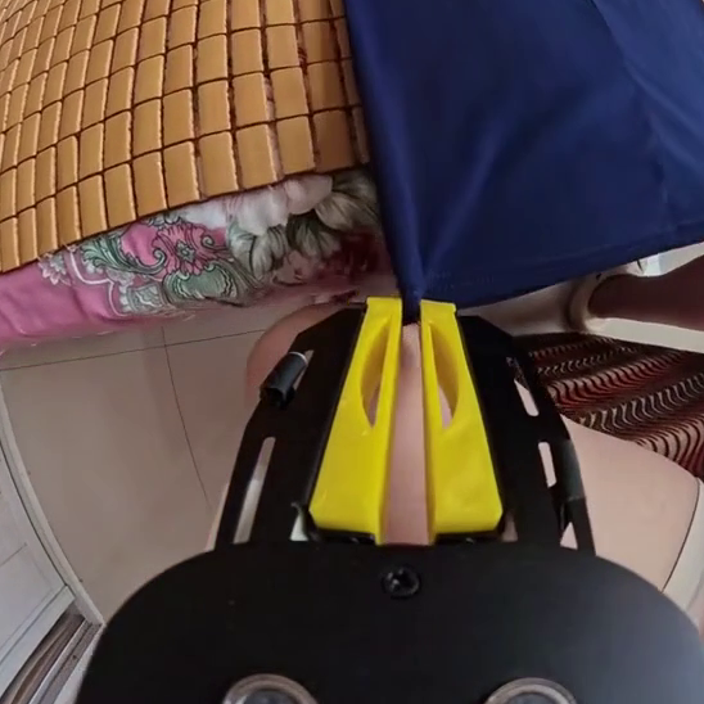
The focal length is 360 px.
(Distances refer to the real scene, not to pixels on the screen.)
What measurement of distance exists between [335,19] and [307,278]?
0.222 m

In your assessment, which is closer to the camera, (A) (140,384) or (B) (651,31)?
(B) (651,31)

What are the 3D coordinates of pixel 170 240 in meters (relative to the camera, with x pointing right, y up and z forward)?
(-0.144, 0.080, 0.258)

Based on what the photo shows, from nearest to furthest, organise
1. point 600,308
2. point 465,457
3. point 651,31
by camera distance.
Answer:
point 465,457, point 651,31, point 600,308

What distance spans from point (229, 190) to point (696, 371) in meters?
0.616

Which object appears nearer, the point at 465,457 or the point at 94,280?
the point at 465,457

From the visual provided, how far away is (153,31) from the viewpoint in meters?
0.216

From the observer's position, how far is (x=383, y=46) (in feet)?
0.707

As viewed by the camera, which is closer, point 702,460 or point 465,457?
point 465,457

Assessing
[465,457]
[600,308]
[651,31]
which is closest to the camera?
[465,457]

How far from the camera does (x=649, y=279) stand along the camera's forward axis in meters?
0.650

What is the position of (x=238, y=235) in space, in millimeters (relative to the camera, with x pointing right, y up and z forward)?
(-87, 84, 258)

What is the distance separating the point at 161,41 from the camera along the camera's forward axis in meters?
0.218

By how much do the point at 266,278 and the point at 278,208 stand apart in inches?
2.34

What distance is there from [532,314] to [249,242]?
86.0 centimetres

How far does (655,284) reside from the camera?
2.036 feet

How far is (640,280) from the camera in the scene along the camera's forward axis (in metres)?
0.687

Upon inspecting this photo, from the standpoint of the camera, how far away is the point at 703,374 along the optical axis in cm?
35.3

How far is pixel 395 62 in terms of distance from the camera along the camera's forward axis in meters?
0.218

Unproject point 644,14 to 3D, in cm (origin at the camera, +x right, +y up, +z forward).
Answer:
(30.7, 36.4, 18.8)

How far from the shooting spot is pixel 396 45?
0.705 feet

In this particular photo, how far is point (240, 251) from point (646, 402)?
0.484m

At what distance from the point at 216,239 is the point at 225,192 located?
37 millimetres
